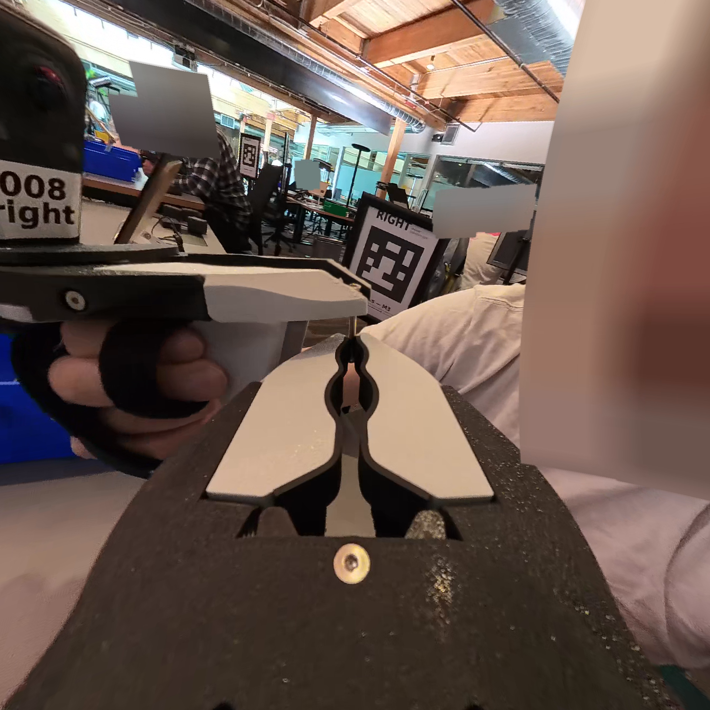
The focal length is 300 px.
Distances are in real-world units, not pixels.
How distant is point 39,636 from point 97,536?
6.5 centimetres

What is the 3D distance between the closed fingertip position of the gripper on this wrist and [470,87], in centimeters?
664.2

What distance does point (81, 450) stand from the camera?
0.457 feet

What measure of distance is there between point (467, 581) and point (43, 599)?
323 mm

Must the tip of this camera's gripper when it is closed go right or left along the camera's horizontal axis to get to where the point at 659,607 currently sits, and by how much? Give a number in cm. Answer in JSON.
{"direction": "right", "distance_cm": 24.2}

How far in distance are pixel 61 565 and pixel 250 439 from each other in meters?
0.292

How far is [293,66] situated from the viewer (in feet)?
16.073

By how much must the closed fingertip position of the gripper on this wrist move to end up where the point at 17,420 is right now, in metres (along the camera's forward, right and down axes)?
(0.117, -0.295, 0.065)

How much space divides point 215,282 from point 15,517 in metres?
0.327

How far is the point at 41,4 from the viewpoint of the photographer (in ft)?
13.814

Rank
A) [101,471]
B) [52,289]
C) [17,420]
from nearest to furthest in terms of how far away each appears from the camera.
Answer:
[52,289] → [17,420] → [101,471]

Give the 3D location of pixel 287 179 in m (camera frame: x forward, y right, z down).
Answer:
(2.577, -0.584, -1.521)

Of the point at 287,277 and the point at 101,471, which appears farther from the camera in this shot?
the point at 101,471

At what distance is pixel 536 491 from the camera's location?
6.6 centimetres

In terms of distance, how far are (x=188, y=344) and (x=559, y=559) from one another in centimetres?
11.8

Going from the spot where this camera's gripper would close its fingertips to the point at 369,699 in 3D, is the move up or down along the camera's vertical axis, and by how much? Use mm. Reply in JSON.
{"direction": "down", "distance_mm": 51}

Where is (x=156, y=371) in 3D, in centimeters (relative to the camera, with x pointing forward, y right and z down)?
(10.7, -7.2, 0.6)

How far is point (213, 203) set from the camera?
1.842 meters

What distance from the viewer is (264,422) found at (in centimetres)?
8.1

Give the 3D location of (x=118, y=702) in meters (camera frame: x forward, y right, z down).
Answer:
(0.036, -0.029, 0.042)

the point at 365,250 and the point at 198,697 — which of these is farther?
the point at 365,250

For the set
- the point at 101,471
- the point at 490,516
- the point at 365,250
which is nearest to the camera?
the point at 490,516

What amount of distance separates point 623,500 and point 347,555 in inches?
13.08

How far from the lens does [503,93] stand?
479.7cm

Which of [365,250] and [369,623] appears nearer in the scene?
[369,623]

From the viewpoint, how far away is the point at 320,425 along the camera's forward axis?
0.081 metres

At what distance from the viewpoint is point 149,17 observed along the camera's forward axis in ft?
13.051
